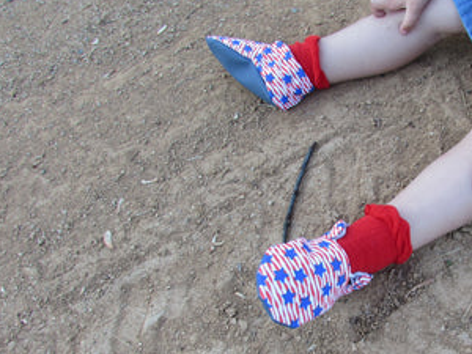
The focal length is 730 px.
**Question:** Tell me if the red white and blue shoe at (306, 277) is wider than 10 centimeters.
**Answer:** No

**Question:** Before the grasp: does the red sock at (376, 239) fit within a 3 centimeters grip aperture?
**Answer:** No

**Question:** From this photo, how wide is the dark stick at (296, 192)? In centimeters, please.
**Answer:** 0.7 centimeters

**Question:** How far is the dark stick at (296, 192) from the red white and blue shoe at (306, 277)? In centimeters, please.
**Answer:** 16.6 centimeters

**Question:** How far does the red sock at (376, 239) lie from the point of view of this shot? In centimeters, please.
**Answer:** 68.1 centimeters

